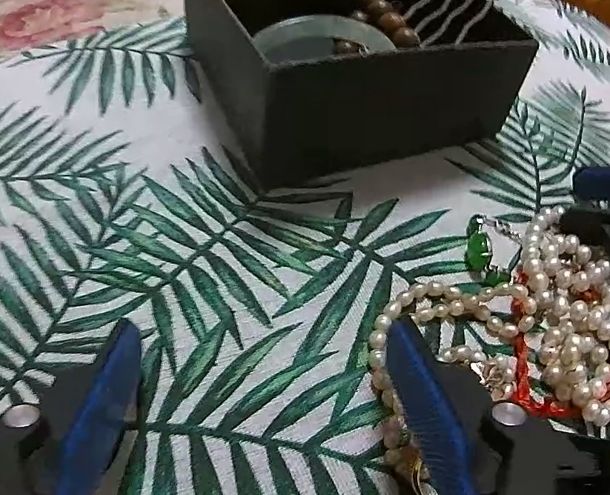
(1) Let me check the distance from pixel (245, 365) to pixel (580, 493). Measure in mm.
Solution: About 98 mm.
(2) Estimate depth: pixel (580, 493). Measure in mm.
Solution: About 66 mm.
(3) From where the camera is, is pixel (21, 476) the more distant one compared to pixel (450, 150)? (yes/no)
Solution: No.
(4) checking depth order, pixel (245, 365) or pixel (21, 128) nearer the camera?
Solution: Pixel (245, 365).
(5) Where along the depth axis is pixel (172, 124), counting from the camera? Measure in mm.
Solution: About 190 mm.
